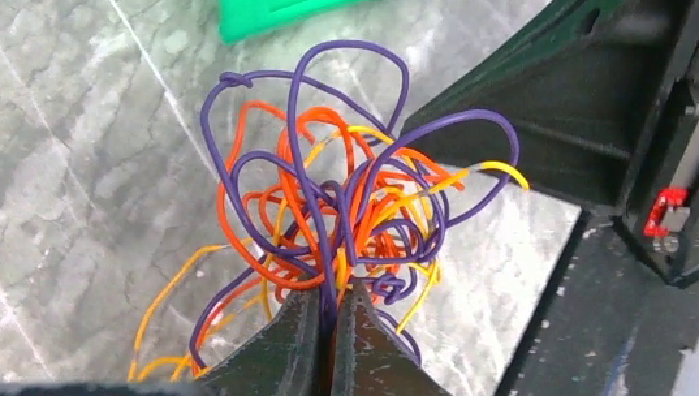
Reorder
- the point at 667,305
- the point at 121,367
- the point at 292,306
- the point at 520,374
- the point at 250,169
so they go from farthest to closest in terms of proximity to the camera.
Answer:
the point at 667,305
the point at 520,374
the point at 250,169
the point at 121,367
the point at 292,306

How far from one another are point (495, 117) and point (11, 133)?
0.152 metres

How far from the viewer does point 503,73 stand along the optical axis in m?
0.179

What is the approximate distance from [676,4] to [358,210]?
9.8 cm

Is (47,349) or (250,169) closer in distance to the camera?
(47,349)

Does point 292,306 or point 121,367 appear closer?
point 292,306

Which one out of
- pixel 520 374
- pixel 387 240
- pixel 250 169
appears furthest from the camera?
pixel 520 374

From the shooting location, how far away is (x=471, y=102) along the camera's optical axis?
0.614 ft

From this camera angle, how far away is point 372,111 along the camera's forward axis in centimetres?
24.5

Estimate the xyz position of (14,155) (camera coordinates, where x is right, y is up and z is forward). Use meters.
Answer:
(-0.103, 0.013, 0.175)

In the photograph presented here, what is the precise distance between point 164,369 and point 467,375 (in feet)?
0.449

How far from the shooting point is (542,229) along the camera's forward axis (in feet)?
0.954

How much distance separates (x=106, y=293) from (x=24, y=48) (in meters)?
0.082

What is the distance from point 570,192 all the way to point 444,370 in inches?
4.09

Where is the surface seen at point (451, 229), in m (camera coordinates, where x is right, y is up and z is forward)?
(0.047, -0.015, 0.260)

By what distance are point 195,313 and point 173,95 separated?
0.077 metres

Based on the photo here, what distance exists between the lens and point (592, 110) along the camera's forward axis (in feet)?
0.578

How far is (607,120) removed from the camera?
177mm

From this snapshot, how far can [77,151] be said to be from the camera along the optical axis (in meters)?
0.185

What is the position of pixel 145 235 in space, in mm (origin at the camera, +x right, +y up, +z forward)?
(-69, -13, 192)

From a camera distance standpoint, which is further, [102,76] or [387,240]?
[102,76]

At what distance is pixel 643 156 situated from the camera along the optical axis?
0.171m

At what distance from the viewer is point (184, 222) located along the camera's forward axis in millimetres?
199
